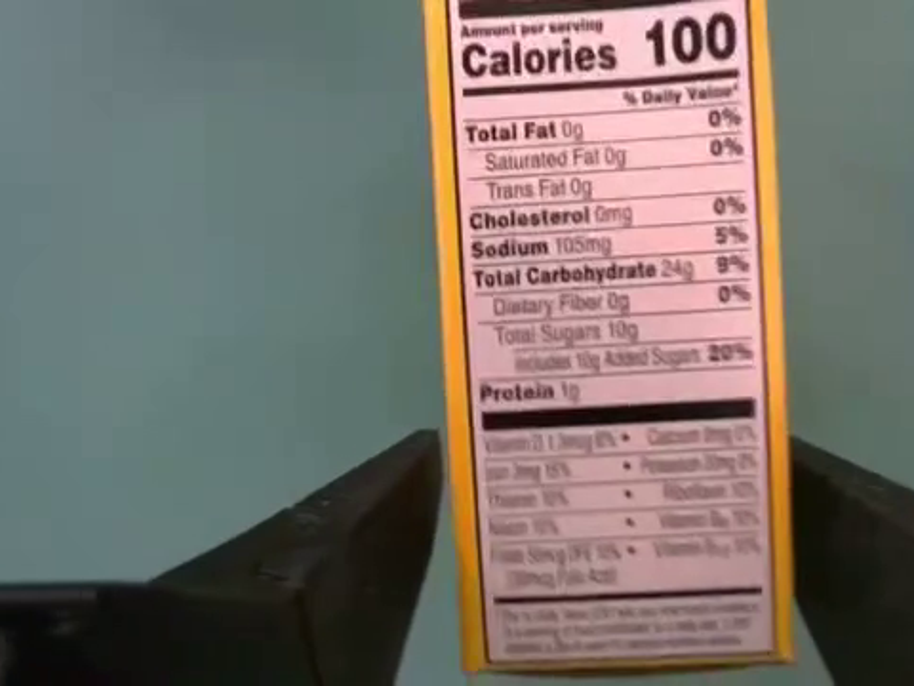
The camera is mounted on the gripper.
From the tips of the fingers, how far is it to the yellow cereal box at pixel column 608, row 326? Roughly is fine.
3 centimeters.

